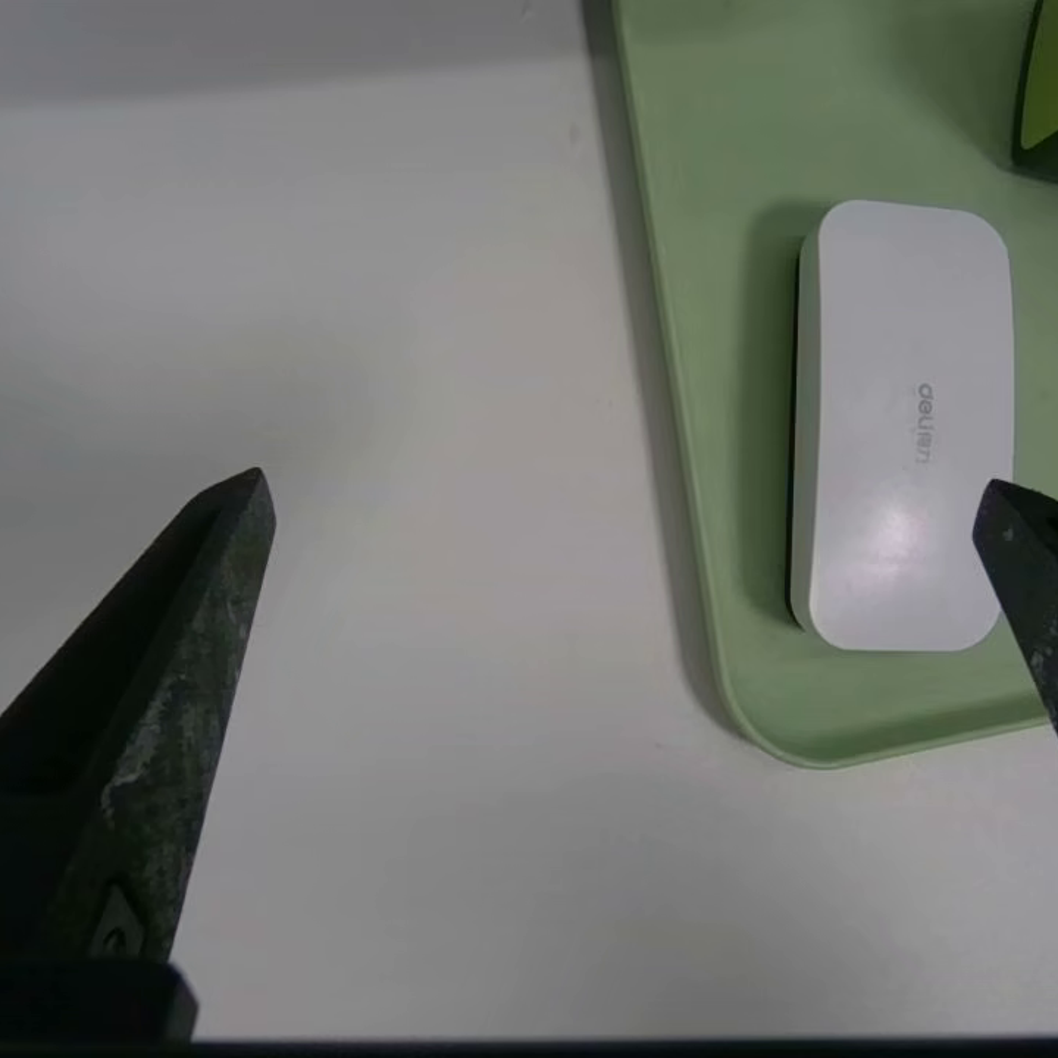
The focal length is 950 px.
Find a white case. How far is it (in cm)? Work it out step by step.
Pixel: (901, 425)
Opposite edges: (897, 651), (910, 206)
Size in pixels = sqrt((910 - 897)**2 + (651 - 206)**2) = 445 px
Actual size ~ 12.9 cm
Depth = focal length * actual size / size in pixels = 950 * 12.9 / 445 = 27.5 cm
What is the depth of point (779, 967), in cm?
29.1
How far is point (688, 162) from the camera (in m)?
0.291
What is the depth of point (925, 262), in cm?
27.2
